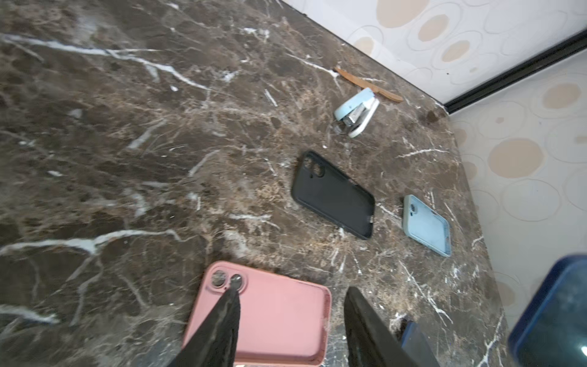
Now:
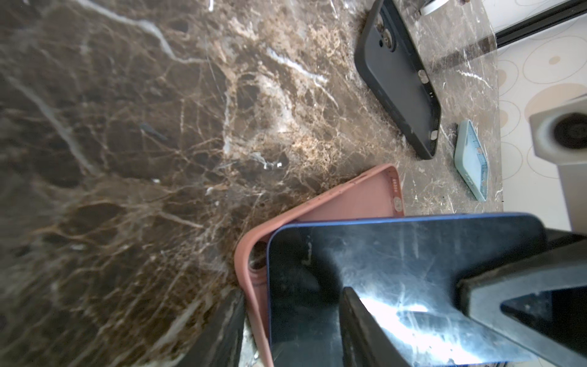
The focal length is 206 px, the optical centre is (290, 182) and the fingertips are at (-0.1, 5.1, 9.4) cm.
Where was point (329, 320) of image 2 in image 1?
out of view
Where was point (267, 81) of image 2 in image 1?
[229, 232]
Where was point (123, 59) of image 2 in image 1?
[158, 250]
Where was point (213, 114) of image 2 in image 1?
[199, 262]
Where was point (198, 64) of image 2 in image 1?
[192, 238]
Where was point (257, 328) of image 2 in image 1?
out of view
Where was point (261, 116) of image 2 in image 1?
[226, 253]
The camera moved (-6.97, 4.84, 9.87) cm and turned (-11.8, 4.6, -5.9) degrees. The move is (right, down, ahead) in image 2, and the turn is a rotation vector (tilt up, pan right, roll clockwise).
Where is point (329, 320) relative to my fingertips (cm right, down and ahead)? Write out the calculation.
Match in image 1: out of view, so can't triangulate
Depth by eye ≈ 9.9 cm
Right of the camera ≈ 1.8 cm
Down from the camera ≈ 6.2 cm
Offset = (right, down, depth) - fingertips = (1.8, 6.2, 9.9) - (-0.1, 5.1, 9.4) = (1.9, 1.1, 0.5) cm
Between the fingers? maybe
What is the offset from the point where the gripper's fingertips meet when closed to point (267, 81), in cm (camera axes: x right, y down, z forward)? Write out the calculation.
Match in image 1: (229, 232)
Lens distortion: small, but non-square pixels can throw off triangulation
Depth by eye ≈ 11.3 cm
Right of the camera ≈ -1.3 cm
Down from the camera ≈ -5.2 cm
Offset = (right, down, depth) - fingertips = (-1.3, -5.2, 11.3) - (-0.1, 5.1, 9.4) = (-1.2, -10.3, 1.9) cm
Between the fingers? no
